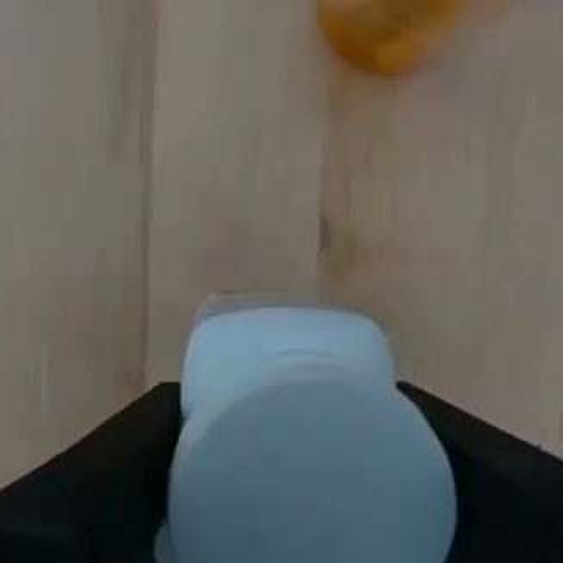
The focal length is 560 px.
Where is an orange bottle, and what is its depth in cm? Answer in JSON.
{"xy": [377, 31], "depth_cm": 14.2}
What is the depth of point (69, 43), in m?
0.148
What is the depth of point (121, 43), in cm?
14.9
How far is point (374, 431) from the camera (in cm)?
7.3
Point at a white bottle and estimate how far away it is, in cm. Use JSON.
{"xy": [305, 534], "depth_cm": 7.3}
